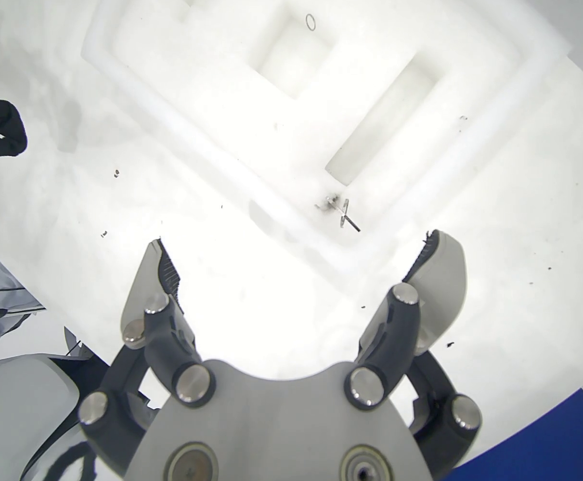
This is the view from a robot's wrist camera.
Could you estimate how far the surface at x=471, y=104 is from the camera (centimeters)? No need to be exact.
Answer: Close to 14 centimeters.
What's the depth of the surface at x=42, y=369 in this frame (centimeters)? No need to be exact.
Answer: 39 centimeters or so.
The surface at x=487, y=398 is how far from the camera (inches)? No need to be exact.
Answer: The surface at x=487, y=398 sits about 9 inches away.
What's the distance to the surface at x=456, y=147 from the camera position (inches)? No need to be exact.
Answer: Its depth is about 6 inches.
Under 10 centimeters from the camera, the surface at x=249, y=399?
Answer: yes
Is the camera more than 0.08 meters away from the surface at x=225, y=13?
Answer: yes
